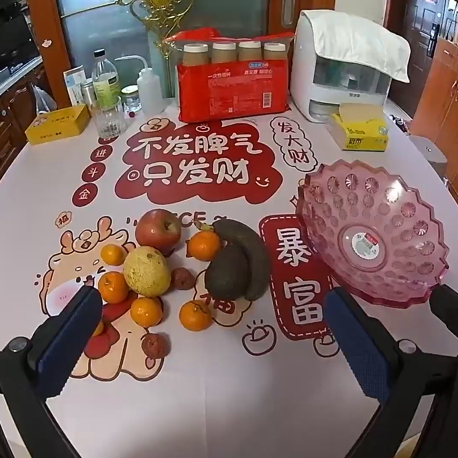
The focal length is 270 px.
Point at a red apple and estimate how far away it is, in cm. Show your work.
Position in the image: (158, 229)
Edges: (138, 221), (180, 238)
Size in the image = sqrt((180 - 138)**2 + (238 - 221)**2) = 45 px
Real size ~ 6.3 cm
Depth = focal length * real size / size in the image = 270 * 6.3 / 45 = 37.8 cm
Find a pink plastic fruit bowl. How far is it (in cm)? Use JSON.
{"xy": [373, 229], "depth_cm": 39.7}
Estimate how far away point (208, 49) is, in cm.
51.3
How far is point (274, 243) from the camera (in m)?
0.395
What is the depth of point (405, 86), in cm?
211.6
